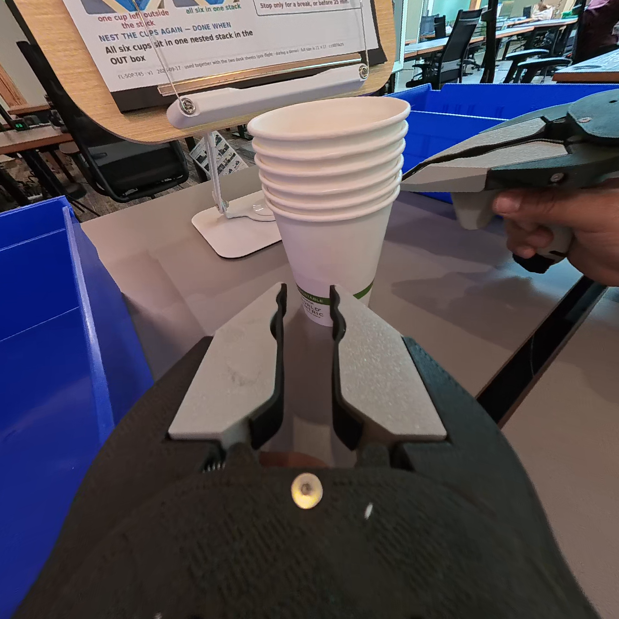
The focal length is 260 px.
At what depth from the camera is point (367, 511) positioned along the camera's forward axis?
0.154ft

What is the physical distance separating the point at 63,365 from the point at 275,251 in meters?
0.234

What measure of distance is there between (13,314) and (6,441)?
133 millimetres

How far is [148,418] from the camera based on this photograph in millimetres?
66

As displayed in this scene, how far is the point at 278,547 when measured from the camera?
0.043 metres

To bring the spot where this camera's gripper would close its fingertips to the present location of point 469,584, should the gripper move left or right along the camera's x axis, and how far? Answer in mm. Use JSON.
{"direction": "right", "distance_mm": 25}

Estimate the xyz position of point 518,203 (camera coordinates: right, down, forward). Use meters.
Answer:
(0.148, -0.075, 0.184)

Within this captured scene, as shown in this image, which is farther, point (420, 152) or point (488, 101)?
point (488, 101)

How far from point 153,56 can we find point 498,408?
0.370m

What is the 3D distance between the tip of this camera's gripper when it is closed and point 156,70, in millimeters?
227

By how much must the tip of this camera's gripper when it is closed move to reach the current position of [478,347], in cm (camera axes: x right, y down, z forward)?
(13.2, 4.5, 5.1)

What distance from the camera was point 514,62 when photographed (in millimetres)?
1789

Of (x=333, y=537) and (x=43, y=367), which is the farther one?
(x=43, y=367)

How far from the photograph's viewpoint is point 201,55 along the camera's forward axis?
8.76 inches

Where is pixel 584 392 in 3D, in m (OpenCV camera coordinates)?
(0.182, 0.055, 0.172)

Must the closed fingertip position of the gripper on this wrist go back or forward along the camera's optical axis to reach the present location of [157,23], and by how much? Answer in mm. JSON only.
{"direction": "forward", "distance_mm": 53}

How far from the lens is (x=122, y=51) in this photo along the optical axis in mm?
201

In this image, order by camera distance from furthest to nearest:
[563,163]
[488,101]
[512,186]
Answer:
1. [488,101]
2. [512,186]
3. [563,163]

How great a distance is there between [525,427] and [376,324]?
0.462 ft

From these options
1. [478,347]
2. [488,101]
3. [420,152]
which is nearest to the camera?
[478,347]

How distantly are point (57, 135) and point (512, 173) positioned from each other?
7.226ft

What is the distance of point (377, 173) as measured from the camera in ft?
0.448

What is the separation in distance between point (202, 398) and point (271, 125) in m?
0.155

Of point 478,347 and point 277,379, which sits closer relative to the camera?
point 277,379

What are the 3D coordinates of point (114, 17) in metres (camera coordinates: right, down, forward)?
(-0.146, -0.219, 0.195)

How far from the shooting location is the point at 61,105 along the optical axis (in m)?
1.184

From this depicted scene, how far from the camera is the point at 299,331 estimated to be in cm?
23.3
